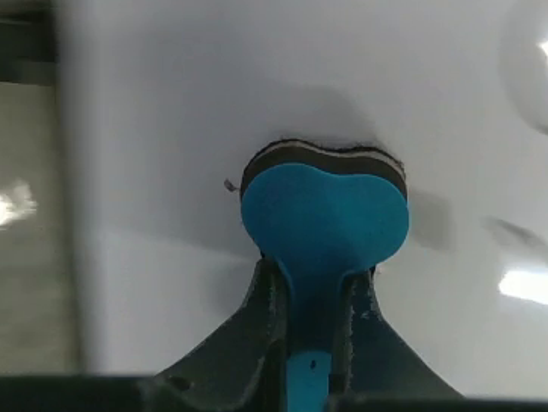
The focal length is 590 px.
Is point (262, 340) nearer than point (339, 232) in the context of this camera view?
Yes

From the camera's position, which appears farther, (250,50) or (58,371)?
(58,371)

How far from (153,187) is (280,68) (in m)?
0.046

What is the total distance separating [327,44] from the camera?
138mm

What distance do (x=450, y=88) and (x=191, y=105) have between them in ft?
0.207

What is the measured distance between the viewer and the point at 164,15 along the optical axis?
0.144 meters

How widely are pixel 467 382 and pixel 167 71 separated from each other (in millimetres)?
114

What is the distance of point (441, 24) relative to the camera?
0.431 ft

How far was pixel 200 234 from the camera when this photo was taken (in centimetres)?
16.1

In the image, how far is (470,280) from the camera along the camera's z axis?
5.93 inches

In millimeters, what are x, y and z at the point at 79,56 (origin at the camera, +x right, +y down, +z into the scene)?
(-47, -36, 150)

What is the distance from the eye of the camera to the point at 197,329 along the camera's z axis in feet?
0.563

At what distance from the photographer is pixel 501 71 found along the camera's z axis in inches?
5.22

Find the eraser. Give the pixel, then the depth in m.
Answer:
(324,217), 0.124 m

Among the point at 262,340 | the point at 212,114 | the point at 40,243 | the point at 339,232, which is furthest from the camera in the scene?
the point at 40,243

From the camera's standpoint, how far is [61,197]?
0.183 metres

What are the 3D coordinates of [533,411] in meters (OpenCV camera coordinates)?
(0.015, 0.012, 0.033)

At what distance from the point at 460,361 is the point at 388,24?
0.299ft
